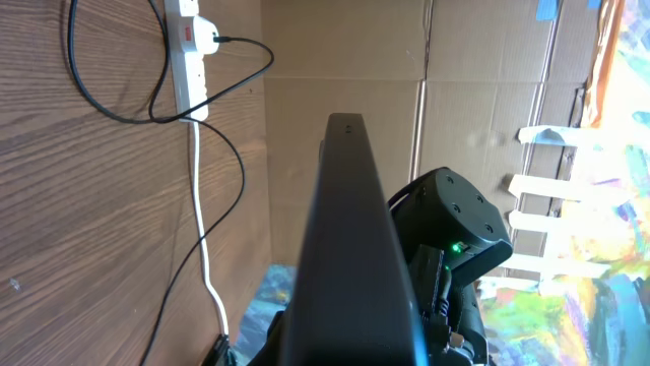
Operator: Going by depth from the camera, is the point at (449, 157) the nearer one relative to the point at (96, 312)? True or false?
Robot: false
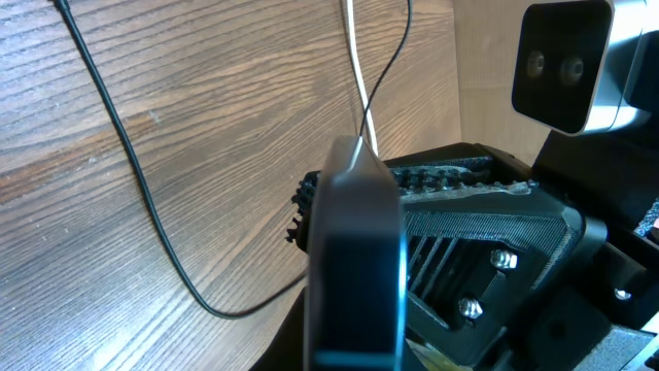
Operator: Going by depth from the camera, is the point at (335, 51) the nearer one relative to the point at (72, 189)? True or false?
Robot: false
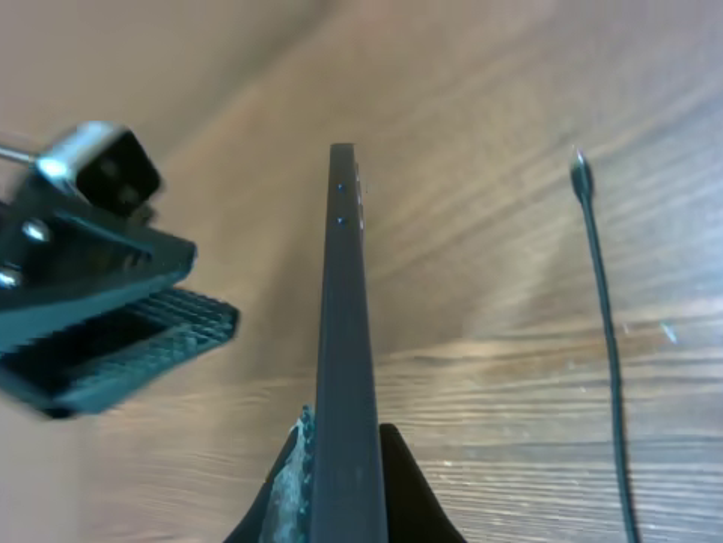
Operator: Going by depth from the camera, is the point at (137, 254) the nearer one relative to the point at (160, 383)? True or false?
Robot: true
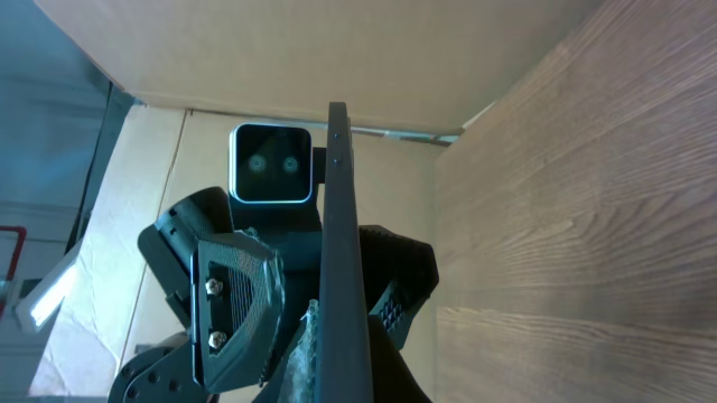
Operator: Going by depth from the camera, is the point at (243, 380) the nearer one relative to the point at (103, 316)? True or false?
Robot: true
